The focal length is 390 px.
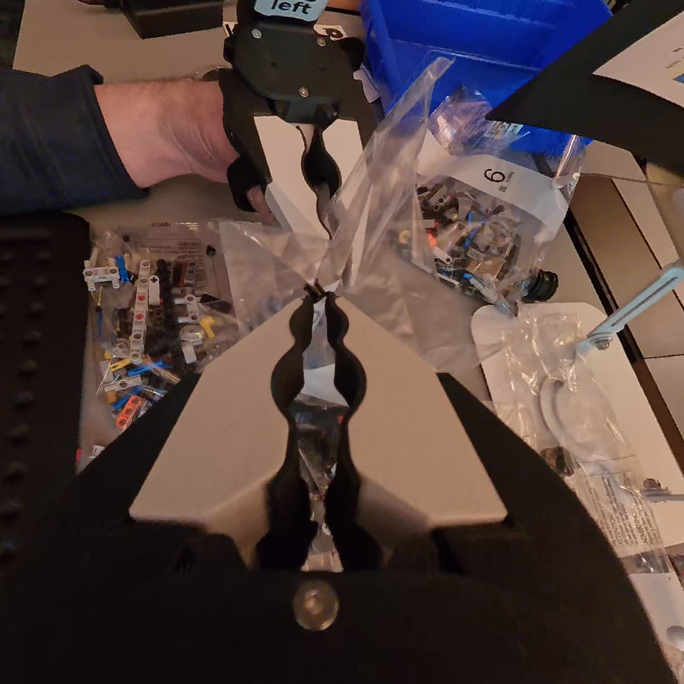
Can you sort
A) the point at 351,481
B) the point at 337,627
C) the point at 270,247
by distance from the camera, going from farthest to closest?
1. the point at 270,247
2. the point at 351,481
3. the point at 337,627

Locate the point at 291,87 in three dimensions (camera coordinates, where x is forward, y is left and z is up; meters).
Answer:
(0.219, 0.030, 0.147)

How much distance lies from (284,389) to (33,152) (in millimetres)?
287

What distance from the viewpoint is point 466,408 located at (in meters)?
0.087

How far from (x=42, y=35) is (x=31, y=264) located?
0.292m

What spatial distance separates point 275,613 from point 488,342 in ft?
1.173

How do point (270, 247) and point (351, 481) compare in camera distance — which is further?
point (270, 247)

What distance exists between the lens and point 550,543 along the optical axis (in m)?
0.063

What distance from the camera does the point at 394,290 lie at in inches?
7.64

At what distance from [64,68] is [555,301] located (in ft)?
1.825

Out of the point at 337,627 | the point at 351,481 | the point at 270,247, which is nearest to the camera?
the point at 337,627

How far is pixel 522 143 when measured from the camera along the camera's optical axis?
0.413 metres

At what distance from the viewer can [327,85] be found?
22.9 centimetres

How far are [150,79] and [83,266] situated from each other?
24.5 centimetres

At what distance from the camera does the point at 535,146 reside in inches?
16.14

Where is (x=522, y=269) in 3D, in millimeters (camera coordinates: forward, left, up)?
(385, -174, 71)

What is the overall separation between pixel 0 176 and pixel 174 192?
0.415ft

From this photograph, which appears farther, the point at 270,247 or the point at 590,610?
the point at 270,247

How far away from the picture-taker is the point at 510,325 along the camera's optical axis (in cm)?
38.6

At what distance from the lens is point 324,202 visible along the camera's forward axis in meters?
0.239

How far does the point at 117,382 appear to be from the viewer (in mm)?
266

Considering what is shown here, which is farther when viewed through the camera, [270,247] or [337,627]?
[270,247]

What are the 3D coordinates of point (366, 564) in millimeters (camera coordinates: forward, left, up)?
(252, -15, -143)
